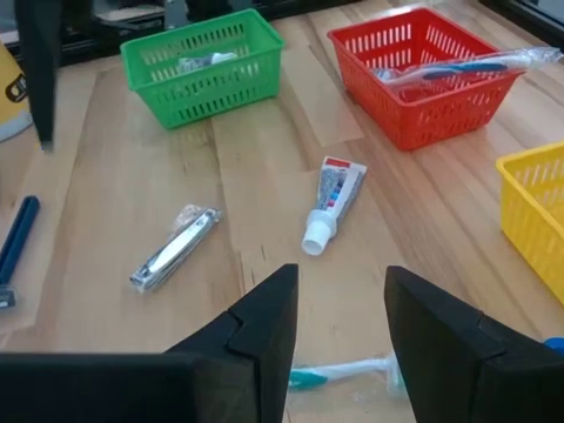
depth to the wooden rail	can't see any wooden rail
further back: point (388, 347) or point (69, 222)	point (69, 222)
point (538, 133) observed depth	12.3 in
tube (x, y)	(328, 203)
